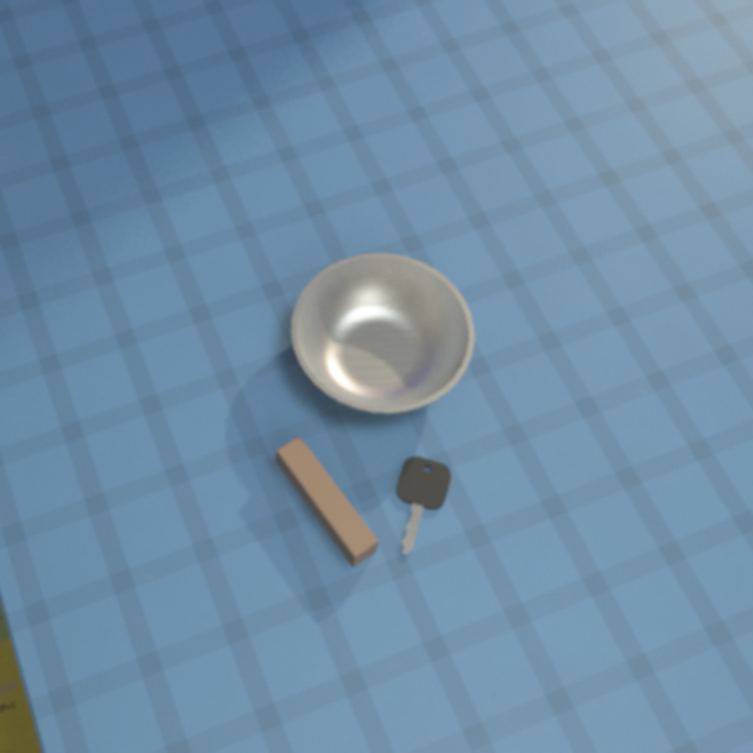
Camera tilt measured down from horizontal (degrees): 62°
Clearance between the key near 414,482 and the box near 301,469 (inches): 0.5 in
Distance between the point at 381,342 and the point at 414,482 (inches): 3.4 in
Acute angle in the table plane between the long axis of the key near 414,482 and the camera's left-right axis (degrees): 75°
